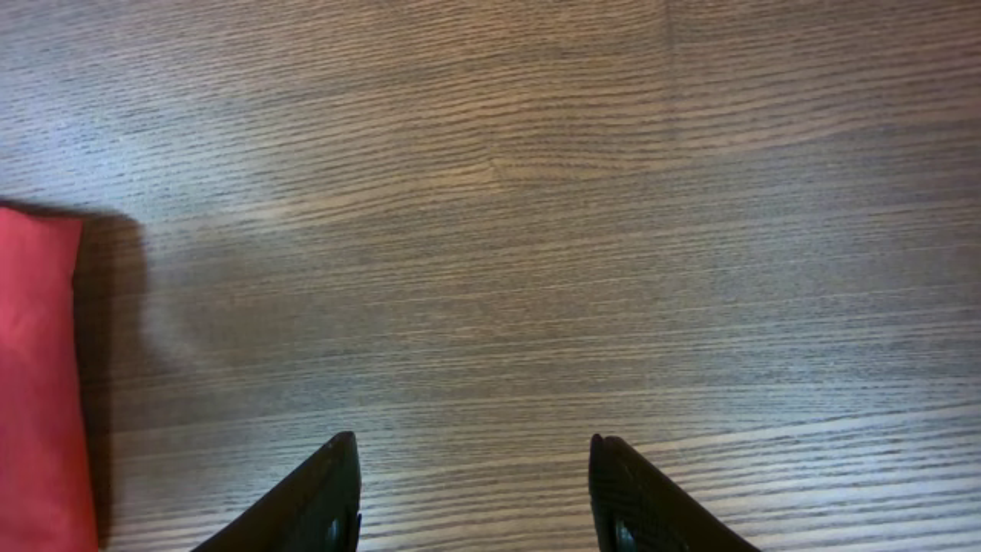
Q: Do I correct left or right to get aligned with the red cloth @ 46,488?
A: left
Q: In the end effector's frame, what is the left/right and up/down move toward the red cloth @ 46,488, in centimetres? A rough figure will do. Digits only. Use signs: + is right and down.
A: [-19, 10]
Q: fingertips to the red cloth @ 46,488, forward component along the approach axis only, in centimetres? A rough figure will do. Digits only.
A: 8
